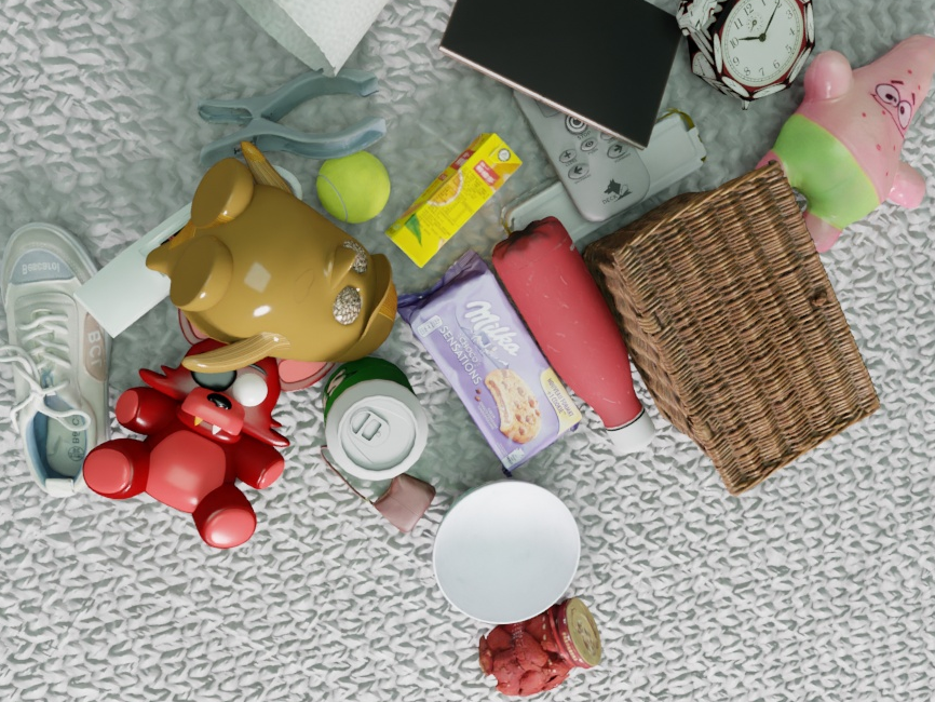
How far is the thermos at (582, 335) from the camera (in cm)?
92.7
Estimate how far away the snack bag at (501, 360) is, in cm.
95.1
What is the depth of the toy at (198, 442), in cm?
88.7
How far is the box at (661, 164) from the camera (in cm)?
95.1
